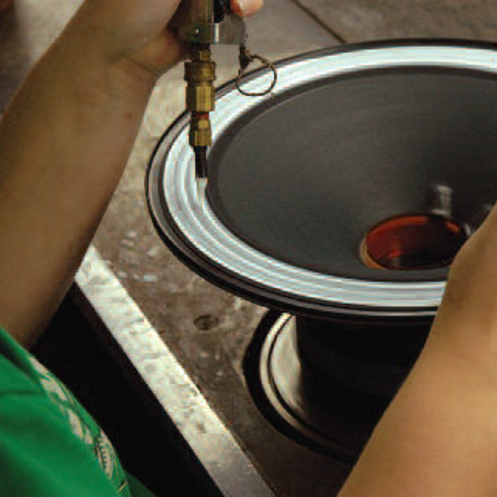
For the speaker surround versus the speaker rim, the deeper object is the speaker surround.
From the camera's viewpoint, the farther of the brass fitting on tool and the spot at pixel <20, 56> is the spot at pixel <20, 56>.
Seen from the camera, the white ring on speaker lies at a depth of 88cm.
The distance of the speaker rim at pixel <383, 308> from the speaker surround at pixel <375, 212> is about 15cm.
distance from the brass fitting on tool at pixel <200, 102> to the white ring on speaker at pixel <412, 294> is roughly 17cm
